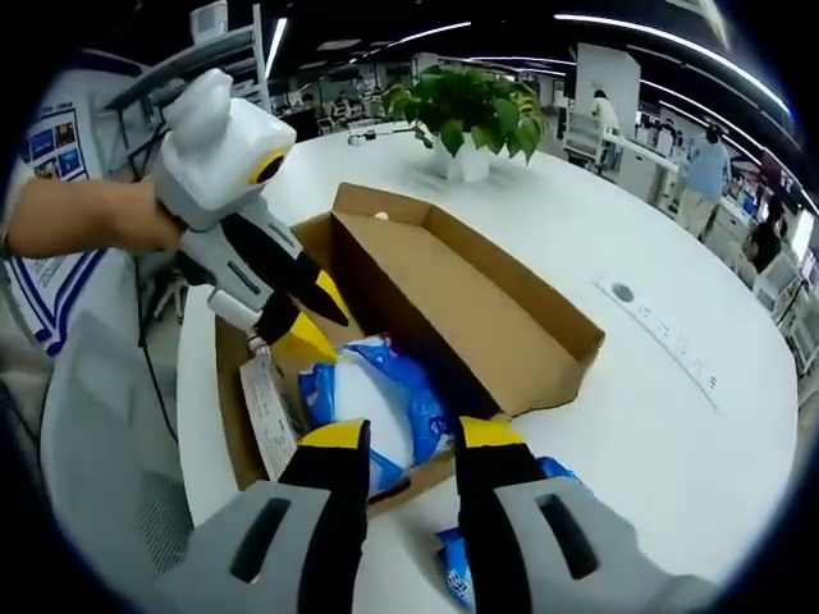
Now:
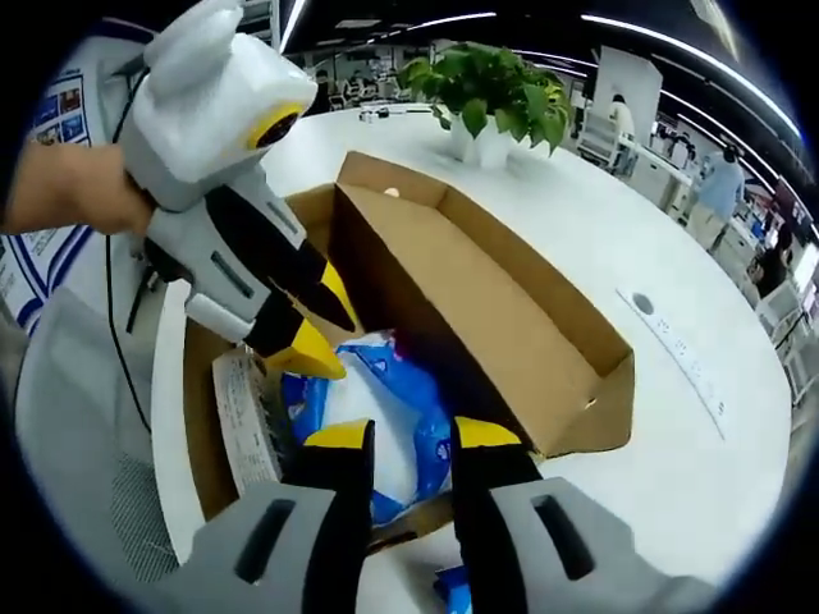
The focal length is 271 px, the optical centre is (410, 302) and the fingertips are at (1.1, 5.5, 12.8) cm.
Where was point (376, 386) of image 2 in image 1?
[376, 375]
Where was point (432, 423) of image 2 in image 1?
[423, 403]
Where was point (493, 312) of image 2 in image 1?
[470, 312]
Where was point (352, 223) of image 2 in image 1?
[347, 245]
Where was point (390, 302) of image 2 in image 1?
[382, 307]
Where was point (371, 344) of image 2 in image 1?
[371, 344]
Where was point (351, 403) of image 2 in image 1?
[355, 390]
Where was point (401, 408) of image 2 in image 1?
[396, 392]
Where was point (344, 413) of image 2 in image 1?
[351, 398]
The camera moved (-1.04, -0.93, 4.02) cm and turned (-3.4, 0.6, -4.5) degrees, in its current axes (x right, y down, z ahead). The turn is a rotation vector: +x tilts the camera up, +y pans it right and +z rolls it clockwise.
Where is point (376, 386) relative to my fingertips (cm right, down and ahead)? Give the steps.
In image 1: (376, 375)
Lens distortion: small
Without the rotation = (376, 375) rotated by (3.4, -0.6, 4.5) degrees = (369, 355)
Disparity in y = 355 - 386 = -31 px
Pixels from centre = 355 - 302 = 53 px
Depth = (focal length · move down - pixels from centre · move ahead) / disparity = (271 · (-0.93) - 53 · 4.02) / (-31) = (-252.03 - 213.06) / (-31) = -465.09 / (-31) = 15.0 cm
Right of the camera ≈ -2.0 cm
Down from the camera ≈ 4.9 cm
Offset = (right, down, depth) - fingertips = (-2.0, 4.9, 15.0) - (1.1, 5.5, 12.8) = (-3.1, -0.6, 2.2) cm
Between the fingers? no
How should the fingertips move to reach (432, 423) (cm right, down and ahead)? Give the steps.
In image 1: (423, 403)
Lens distortion: too large to triangulate
Depth ≈ 13.6 cm
Right of the camera ≈ 1.2 cm
Down from the camera ≈ 6.6 cm
Offset = (right, down, depth) - fingertips = (1.2, 6.6, 13.6) - (1.1, 5.5, 12.8) = (0.1, 1.1, 0.8) cm
Between the fingers? maybe
